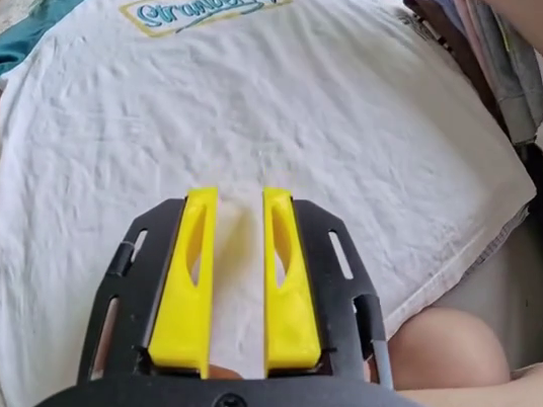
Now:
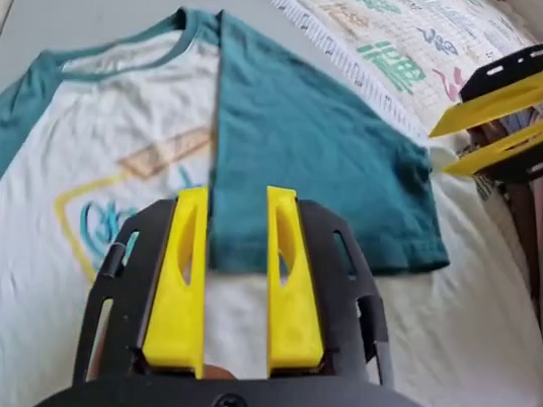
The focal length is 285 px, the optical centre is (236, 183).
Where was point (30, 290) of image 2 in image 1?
[96, 39]
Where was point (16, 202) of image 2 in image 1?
[90, 12]
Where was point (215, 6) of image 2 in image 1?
out of view
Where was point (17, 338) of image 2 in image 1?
[79, 61]
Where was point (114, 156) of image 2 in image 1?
out of view
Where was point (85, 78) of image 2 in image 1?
out of view
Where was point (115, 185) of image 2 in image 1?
out of view
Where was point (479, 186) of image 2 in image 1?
[416, 31]
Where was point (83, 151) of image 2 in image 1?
out of view
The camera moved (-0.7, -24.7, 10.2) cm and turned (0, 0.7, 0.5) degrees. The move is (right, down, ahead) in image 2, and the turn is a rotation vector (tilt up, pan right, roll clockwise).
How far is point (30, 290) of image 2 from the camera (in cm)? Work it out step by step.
Match in image 1: (96, 39)
Lens distortion: too large to triangulate
Depth ~ 17.8 cm
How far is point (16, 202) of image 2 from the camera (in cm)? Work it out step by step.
Match in image 1: (90, 12)
Lens distortion: too large to triangulate
Depth ~ 21.0 cm
